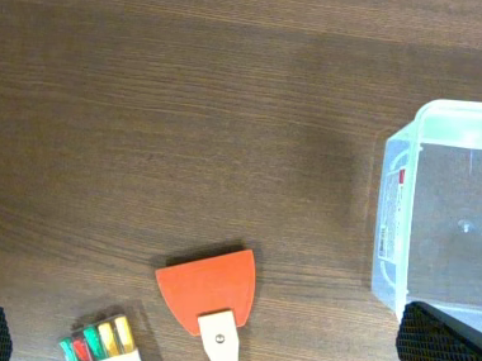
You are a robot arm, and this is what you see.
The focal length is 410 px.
Is 0.8 m more than the distance from the fingertips to the wooden handle at (218,326)? yes
Is 0.8 m more than the distance from the fingertips to the orange scraper at (209,285)? yes
